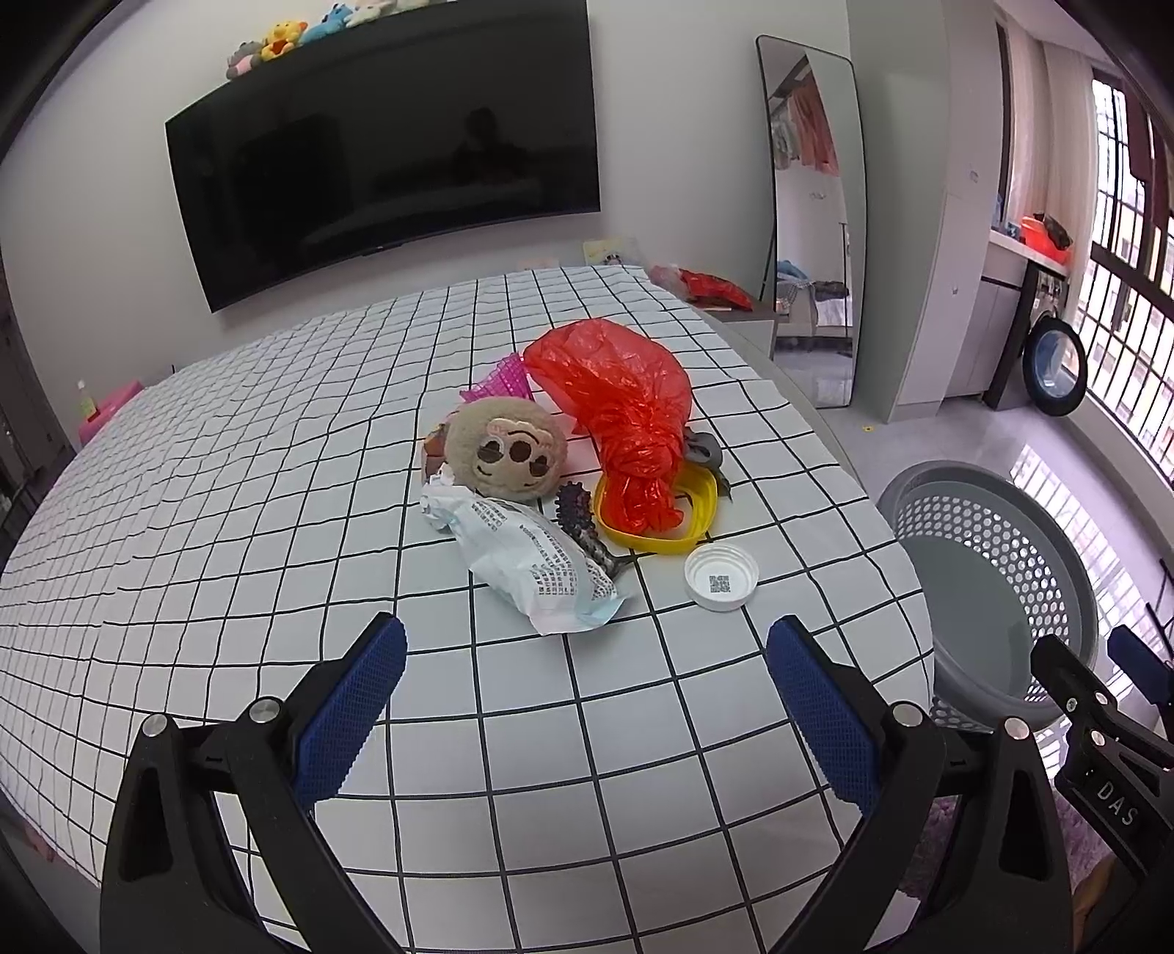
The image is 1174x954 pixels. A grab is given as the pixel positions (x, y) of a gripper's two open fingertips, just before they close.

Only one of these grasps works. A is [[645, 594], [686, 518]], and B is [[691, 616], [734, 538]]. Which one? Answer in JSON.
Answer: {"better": "B", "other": "misses"}

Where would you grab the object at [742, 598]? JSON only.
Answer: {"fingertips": [[687, 636], [745, 528]]}

